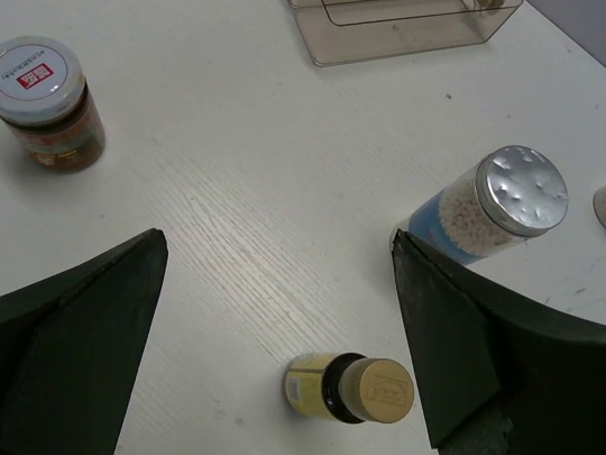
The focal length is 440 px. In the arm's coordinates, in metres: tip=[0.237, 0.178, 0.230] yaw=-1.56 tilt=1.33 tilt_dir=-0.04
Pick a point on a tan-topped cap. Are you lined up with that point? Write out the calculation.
Tan-topped cap: pixel (376, 387)
Going straight down, the gripper lands at: (230, 329)
Error right in the image ≈ 0.060 m
Error up in the image ≈ -0.044 m
Image right, in the arm's axes = (cos(yaw), sin(yaw)) = (cos(-1.56), sin(-1.56)) = (0.011, -1.000)
Image up, in the arm's axes = (-sin(yaw), cos(yaw)) = (1.000, 0.011)
Move = error right · image right + error up · image up = 0.060 · (0.011, -1.000) + (-0.044) · (1.000, 0.011) = (-0.043, -0.060) m
Goal = tip + move = (0.237, 0.178) + (-0.043, -0.060) = (0.194, 0.118) m
Length of the move = √((-0.043)² + (-0.060)²) = 0.074 m
Lined up (within 0.02 m)? 0.074 ≥ 0.02, so no
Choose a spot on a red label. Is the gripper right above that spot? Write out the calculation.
Red label: pixel (42, 72)
Going straight down, the gripper lands at: (230, 329)
Error right in the image ≈ -0.142 m
Error up in the image ≈ 0.144 m
Image right, in the arm's axes = (cos(yaw), sin(yaw)) = (cos(-1.56), sin(-1.56)) = (0.011, -1.000)
Image up, in the arm's axes = (-sin(yaw), cos(yaw)) = (1.000, 0.011)
Move = error right · image right + error up · image up = -0.142 · (0.011, -1.000) + 0.144 · (1.000, 0.011) = (0.142, 0.144) m
Goal = tip + move = (0.237, 0.178) + (0.142, 0.144) = (0.379, 0.322) m
Length of the move = √(0.142² + 0.144²) = 0.202 m
Lined up (within 0.02 m)? 0.202 ≥ 0.02, so no
